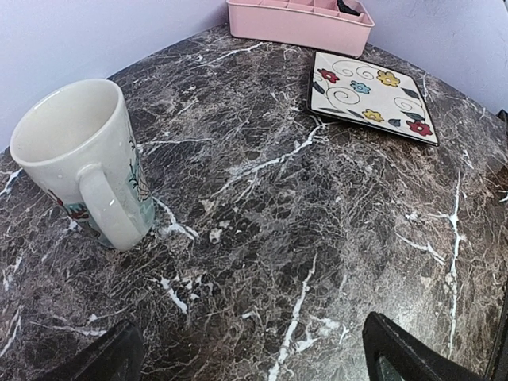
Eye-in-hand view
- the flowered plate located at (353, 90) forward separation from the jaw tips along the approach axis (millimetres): 374
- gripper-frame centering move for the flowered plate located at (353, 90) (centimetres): 17.0 to the right; 7.4 up
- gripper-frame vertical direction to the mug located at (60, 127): up
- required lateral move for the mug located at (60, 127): left
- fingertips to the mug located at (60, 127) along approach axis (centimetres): 13.1
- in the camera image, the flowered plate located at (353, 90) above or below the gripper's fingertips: above
